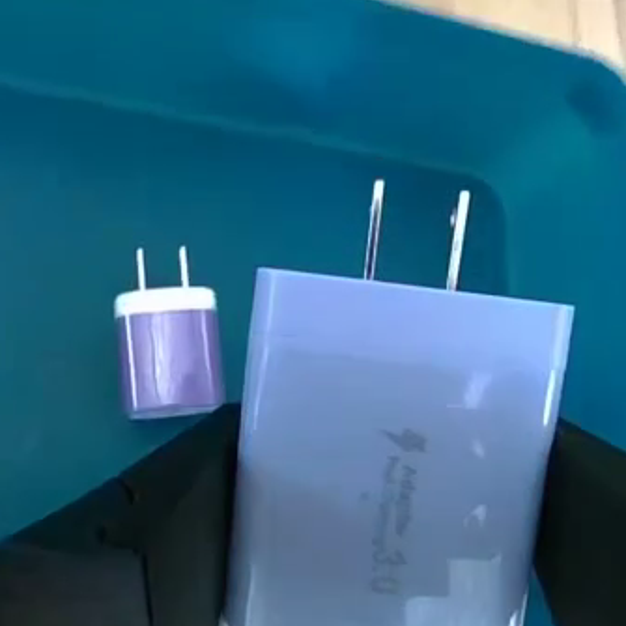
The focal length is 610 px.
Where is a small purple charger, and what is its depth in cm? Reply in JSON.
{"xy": [169, 348], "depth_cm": 17.3}
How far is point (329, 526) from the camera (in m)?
0.083
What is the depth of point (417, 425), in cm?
8.3
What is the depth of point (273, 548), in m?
0.084
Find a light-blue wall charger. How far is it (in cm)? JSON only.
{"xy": [397, 447], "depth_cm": 8.3}
